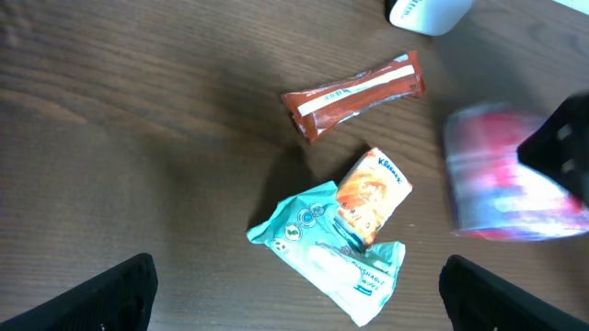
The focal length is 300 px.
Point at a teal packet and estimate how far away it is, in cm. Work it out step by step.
Pixel: (352, 275)
Edge pixels: (279, 202), (393, 290)
Size in pixels = sqrt((393 - 279)**2 + (290 - 202)**2) = 144 px
Physical size ~ 10.6 cm
Distance = focal length * physical size / size in pixels = 300 * 10.6 / 144 = 22.1 cm
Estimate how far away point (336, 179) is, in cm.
27.8
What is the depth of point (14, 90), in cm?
21.5
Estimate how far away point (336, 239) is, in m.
0.217
